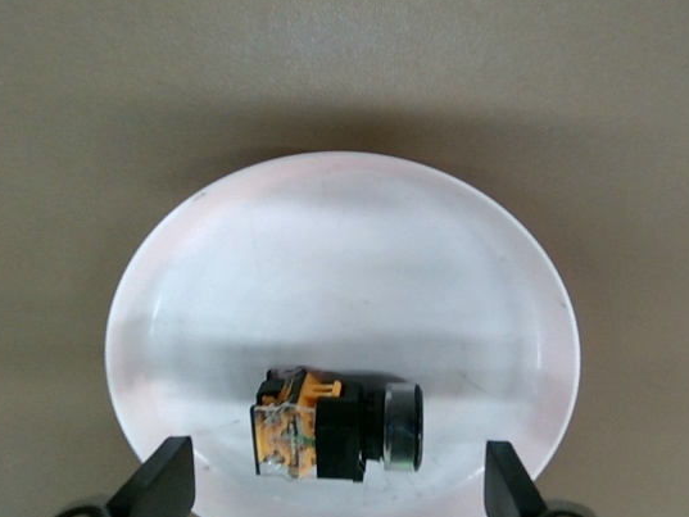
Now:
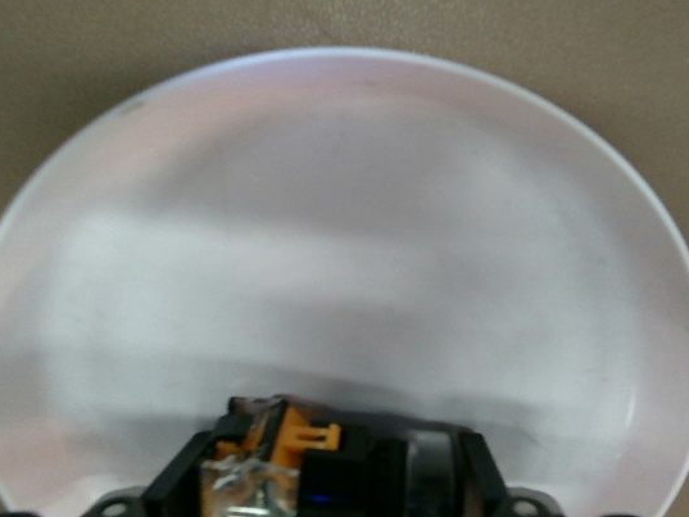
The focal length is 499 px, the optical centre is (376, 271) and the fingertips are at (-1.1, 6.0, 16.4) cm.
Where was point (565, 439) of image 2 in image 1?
[495, 377]
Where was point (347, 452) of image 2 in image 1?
[345, 397]
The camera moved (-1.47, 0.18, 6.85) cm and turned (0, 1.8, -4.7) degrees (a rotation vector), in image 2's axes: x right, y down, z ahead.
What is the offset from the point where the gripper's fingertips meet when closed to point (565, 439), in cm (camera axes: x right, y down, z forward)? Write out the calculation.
Match in image 1: (495, 377)
Lens distortion: small
Without the rotation = (495, 377) rotated by (0, -1.8, 4.7) degrees = (470, 385)
Parallax in x = 470 - 565 = -95 px
Pixels from centre = 470 - 376 = 94 px
Depth = (focal length * move right - pixels from centre * move ahead) / parallax = (499 * (-1.47) - 94 * 6.85) / (-95) = (-733.53 - 643.9) / (-95) = -1377.43 / (-95) = 14.5 cm
Right of the camera = (x - centre x) * depth / focal length = (565 - 376) * 14.5 / 499 = 5.5 cm
Down from the camera = (y - centre y) * depth / focal length = (439 - 271) * 14.5 / 499 = 4.9 cm
Offset = (right, down, depth) - fingertips = (5.5, 4.9, 14.5) - (-1.1, 6.0, 16.4) = (6.6, -1.1, -1.9) cm
Between the fingers? no
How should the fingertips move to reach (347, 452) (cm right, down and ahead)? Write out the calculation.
Match in image 1: (345, 397)
Lens distortion: small
Without the rotation = (345, 397) rotated by (0, -1.8, 4.7) degrees = (319, 394)
Parallax in y = 394 - 452 = -58 px
Pixels from centre = 394 - 271 = 123 px
Depth = (focal length * move down - pixels from centre * move ahead) / parallax = (499 * 0.18 - 123 * 6.85) / (-58) = (89.82 - 842.55) / (-58) = -752.73 / (-58) = 13.0 cm
Right of the camera = (x - centre x) * depth / focal length = (347 - 376) * 13.0 / 499 = -0.8 cm
Down from the camera = (y - centre y) * depth / focal length = (452 - 271) * 13.0 / 499 = 4.7 cm
Offset = (right, down, depth) - fingertips = (-0.8, 4.7, 13.0) - (-1.1, 6.0, 16.4) = (0.3, -1.3, -3.4) cm
Between the fingers? maybe
